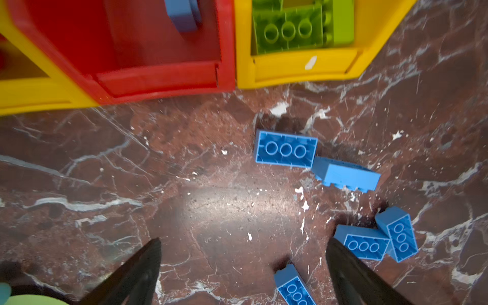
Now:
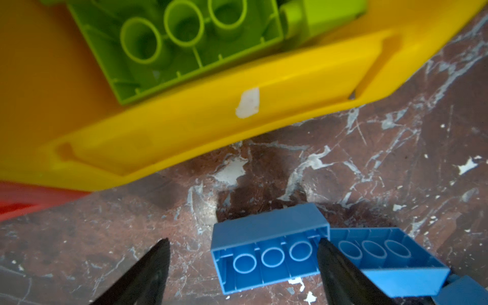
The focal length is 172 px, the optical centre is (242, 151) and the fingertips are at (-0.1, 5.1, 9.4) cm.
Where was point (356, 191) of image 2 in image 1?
[340, 137]
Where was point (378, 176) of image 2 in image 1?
[352, 130]
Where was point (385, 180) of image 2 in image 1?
[355, 134]
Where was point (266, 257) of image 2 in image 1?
[282, 148]
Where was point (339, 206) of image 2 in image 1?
[330, 144]
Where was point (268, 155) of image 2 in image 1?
[299, 105]
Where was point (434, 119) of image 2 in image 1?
[381, 104]
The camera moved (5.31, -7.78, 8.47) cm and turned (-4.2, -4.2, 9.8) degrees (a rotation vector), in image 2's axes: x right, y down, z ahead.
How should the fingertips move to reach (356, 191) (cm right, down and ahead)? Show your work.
Same point in image 1: (340, 137)
Lens distortion: small
Corrected for the turn = (340, 137) rotated by (4.2, 4.2, -9.8) degrees = (354, 105)
Disparity in y = 105 − 191 = -86 px
Pixels from centre = 105 − 151 = -46 px
Depth = (focal length × move down − pixels from centre × move ahead) ÷ disparity = (172 × (-7.78) − (-46) × 8.47) ÷ (-86) = (-1338.16 − (-389.62)) ÷ (-86) = -948.54 ÷ (-86) = 11.0 cm
Right of the camera ≈ 7.3 cm
Down from the camera ≈ 2.4 cm
From the fingertips = (right, down, depth) − fingertips = (7.3, 2.4, 11.0) − (-0.1, 5.1, 9.4) = (7.4, -2.7, 1.6) cm
Would closing now pinch that exact spot? no
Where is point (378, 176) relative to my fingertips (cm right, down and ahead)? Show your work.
Same point in image 1: (352, 130)
Lens distortion: small
Corrected for the turn = (352, 130) rotated by (4.2, 4.2, -9.8) degrees = (366, 95)
Disparity in y = 95 − 176 = -81 px
Pixels from centre = 95 − 151 = -56 px
Depth = (focal length × move down − pixels from centre × move ahead) ÷ disparity = (172 × (-7.78) − (-56) × 8.47) ÷ (-81) = (-1338.16 − (-474.32)) ÷ (-81) = -863.84 ÷ (-81) = 10.7 cm
Right of the camera = (x − centre x) × depth ÷ focal length = (378 − 242) × 10.7 ÷ 172 = 8.5 cm
Down from the camera = (y − centre y) × depth ÷ focal length = (176 − 151) × 10.7 ÷ 172 = 1.6 cm
From the fingertips = (right, down, depth) − fingertips = (8.5, 1.6, 10.7) − (-0.1, 5.1, 9.4) = (8.6, -3.5, 1.3) cm
Would closing now pinch that exact spot? no
